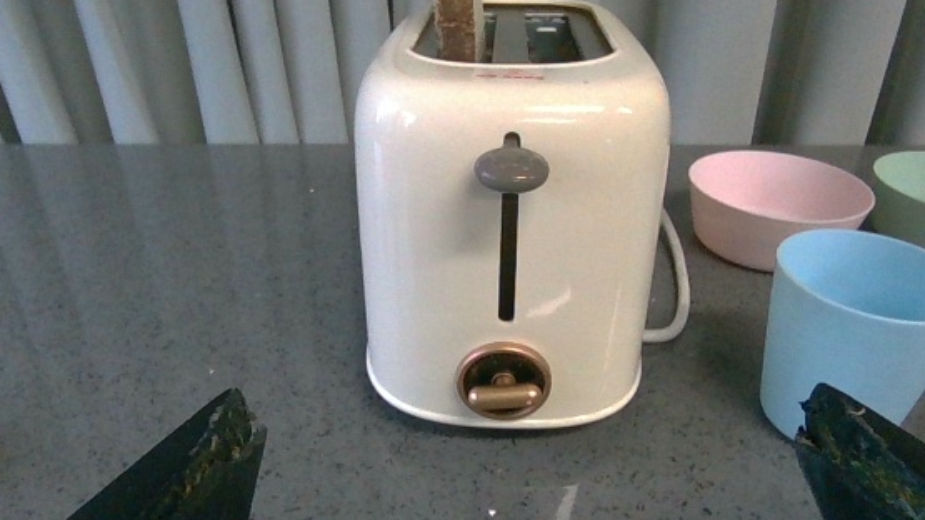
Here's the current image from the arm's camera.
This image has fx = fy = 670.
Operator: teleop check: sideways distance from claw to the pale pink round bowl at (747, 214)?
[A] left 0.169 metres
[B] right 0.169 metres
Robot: B
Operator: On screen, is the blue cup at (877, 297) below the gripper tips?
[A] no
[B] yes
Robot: A
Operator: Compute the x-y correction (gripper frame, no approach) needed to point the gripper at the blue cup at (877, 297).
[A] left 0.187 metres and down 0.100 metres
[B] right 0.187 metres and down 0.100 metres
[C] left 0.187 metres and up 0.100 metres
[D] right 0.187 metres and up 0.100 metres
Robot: B
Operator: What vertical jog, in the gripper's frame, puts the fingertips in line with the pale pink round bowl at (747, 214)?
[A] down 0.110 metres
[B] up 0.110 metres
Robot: A
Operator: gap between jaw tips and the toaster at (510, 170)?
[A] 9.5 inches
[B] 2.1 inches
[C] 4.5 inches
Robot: C
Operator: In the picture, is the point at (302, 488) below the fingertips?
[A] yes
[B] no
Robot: A
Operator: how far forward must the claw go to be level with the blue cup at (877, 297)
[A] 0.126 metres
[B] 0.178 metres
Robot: B
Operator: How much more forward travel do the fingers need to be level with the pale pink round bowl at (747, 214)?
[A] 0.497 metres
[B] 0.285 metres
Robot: B
